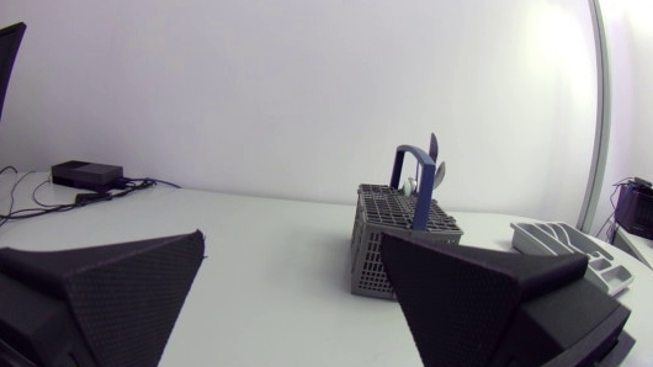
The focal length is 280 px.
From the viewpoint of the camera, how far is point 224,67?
0.692 m

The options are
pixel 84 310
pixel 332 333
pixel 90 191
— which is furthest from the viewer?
pixel 90 191

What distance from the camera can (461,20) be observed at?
0.730 metres

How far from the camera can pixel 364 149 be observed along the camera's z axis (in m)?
0.798

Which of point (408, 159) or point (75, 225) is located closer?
point (75, 225)

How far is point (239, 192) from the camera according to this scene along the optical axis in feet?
2.583

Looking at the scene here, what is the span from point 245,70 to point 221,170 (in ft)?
0.968

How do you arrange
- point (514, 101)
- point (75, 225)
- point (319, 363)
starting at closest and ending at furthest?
point (319, 363), point (75, 225), point (514, 101)

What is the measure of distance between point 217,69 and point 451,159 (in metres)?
0.764

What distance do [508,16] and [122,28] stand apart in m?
1.352

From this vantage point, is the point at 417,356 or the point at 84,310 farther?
the point at 417,356

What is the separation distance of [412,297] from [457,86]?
87.0 cm

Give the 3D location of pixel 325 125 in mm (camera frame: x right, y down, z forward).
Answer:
(0, -163, 767)

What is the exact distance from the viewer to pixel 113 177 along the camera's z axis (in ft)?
2.103

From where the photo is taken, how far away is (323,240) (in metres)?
0.568

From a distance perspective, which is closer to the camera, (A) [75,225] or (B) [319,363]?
(B) [319,363]

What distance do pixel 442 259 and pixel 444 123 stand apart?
83.7cm

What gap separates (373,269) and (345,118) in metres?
0.496

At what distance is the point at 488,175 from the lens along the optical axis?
0.875 metres

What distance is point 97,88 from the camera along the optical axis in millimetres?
644

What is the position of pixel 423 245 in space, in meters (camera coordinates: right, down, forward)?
(0.030, 0.019, 0.081)

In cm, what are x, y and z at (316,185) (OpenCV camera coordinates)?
(-3.0, 0.5, 80.6)

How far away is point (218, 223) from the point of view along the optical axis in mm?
573
